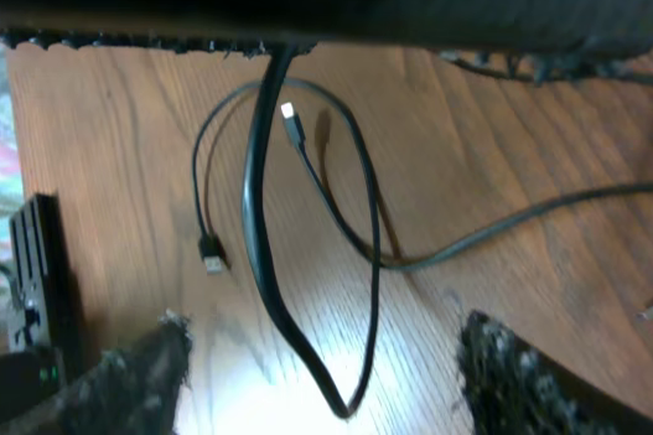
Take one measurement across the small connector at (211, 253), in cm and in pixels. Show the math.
Physical span ≈ 3.1 cm
Opposite edges: (206, 236), (218, 272)
Span in pixels = sqrt((218 - 206)^2 + (272 - 236)^2) = 38 px
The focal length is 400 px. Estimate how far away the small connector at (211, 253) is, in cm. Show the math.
Depth = focal length * physical span / span in pixels = 400 * 3.1 / 38 = 32.6 cm
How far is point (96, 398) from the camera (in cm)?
6.1
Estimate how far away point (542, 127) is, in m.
0.224
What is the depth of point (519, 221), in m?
0.221
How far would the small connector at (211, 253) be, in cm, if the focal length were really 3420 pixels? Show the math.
Depth = focal length * physical span / span in pixels = 3420 * 3.1 / 38 = 279.0 cm
